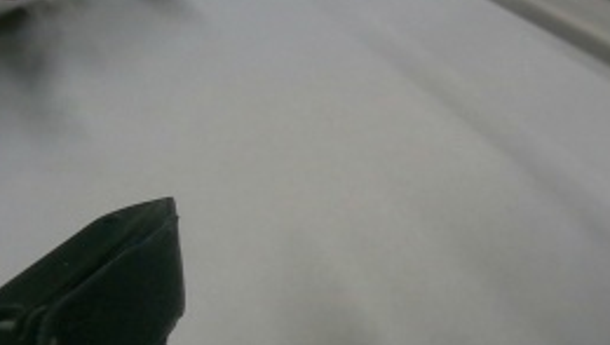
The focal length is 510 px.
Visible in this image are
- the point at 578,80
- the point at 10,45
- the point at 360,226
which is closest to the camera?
the point at 360,226

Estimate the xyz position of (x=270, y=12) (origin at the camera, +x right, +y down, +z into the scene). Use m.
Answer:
(-0.018, -0.091, 0.299)

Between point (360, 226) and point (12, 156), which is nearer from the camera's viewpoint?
point (360, 226)

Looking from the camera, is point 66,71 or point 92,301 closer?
point 92,301

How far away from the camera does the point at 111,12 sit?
34.2 cm

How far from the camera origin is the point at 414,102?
0.218 m

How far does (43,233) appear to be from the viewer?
22.0 cm

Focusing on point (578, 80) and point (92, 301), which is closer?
point (92, 301)

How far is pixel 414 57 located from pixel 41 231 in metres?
0.177

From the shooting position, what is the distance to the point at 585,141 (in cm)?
18.0

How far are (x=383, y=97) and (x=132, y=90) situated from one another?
0.132 m

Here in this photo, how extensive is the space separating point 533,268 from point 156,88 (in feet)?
0.668

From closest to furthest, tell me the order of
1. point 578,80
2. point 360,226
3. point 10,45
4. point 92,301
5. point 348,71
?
point 92,301, point 360,226, point 578,80, point 348,71, point 10,45

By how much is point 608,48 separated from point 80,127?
249mm

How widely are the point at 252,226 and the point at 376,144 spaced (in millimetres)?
59

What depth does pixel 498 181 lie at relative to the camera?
0.585 ft

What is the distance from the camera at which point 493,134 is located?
0.194 meters

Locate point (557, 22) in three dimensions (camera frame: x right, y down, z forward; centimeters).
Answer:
(12.1, -7.3, 23.3)

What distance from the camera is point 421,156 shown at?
0.196m

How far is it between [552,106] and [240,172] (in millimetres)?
130

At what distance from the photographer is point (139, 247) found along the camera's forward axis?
0.077 m

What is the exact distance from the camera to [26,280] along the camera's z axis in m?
0.067

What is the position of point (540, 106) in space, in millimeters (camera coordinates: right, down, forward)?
(96, -27, 198)
